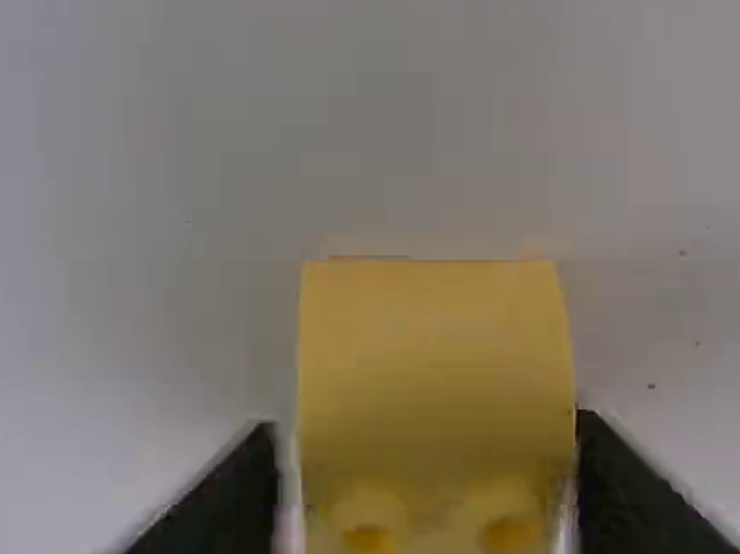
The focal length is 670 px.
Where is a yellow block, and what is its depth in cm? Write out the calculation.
Pixel: (438, 359)
Edge pixels: (296, 435), (575, 435)
Size in pixels = 575 - 296 = 279 px
True size ~ 3.2 cm
Distance = focal length * true size / size in pixels = 670 * 3.2 / 279 = 7.7 cm
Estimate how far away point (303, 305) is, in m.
0.081
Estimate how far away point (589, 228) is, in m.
0.087
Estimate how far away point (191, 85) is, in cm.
7.3
